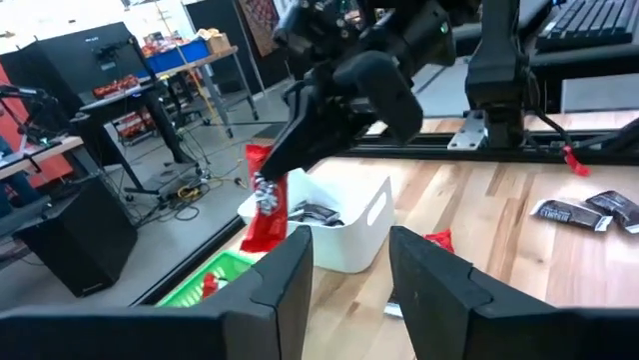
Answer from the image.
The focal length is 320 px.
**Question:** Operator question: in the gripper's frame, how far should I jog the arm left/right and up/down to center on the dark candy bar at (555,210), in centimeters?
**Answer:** 26.6 to the right, then 10.5 down

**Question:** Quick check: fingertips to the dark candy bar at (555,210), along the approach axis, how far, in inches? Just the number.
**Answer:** 9.9

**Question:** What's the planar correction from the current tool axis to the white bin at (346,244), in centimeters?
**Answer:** 1.7 to the right, then 14.0 down

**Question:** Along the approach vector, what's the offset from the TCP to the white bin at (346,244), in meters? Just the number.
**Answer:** 0.233

